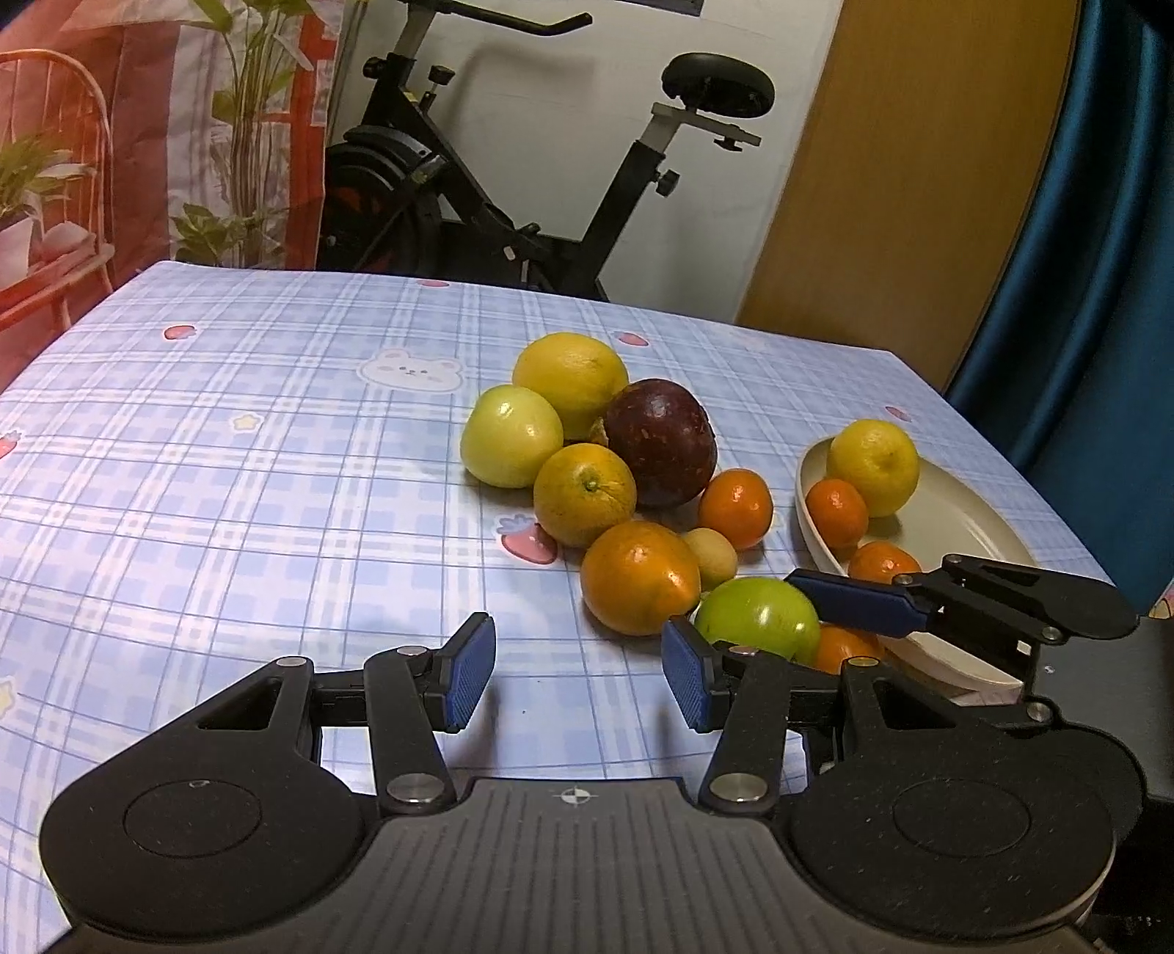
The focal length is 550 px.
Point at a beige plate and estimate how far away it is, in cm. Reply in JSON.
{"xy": [943, 518], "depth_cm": 31.4}
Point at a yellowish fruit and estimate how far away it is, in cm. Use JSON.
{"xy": [874, 455], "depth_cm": 26.2}
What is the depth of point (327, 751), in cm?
14.1
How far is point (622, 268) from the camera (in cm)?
127.4
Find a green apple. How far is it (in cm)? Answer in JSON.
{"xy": [511, 432], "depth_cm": 22.9}
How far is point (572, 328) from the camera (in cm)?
42.3
